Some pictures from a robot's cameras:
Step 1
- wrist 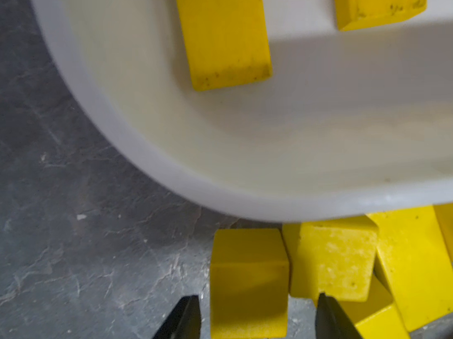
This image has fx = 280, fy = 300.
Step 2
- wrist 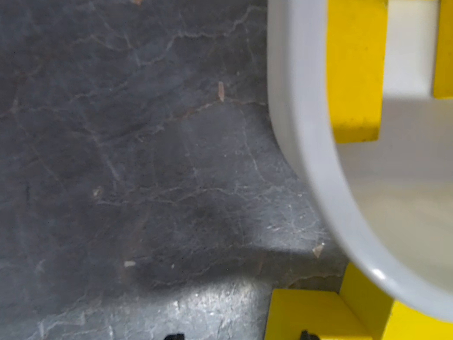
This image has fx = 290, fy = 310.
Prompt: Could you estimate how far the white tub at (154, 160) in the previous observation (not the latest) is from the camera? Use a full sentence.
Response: The camera is separated from the white tub at (154, 160) in the previous observation (not the latest) by 57 mm.

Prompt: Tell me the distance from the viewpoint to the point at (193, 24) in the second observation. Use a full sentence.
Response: From the look of it, the point at (193, 24) in the second observation is 103 mm from the camera.

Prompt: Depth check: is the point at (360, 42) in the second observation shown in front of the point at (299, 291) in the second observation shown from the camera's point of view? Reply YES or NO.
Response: YES

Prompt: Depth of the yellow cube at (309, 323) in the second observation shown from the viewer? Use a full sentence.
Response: The range from the camera to the yellow cube at (309, 323) in the second observation shown is 101 mm.

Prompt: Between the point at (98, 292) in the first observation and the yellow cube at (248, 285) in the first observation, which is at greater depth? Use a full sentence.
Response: Of the pair the point at (98, 292) in the first observation and the yellow cube at (248, 285) in the first observation, the one farther out is the point at (98, 292) in the first observation.

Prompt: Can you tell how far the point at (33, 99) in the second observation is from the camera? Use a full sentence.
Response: The depth at the point at (33, 99) in the second observation is 100 mm.

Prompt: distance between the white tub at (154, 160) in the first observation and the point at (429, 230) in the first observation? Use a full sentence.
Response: The distance separating the white tub at (154, 160) in the first observation and the point at (429, 230) in the first observation is roughly 117 mm.

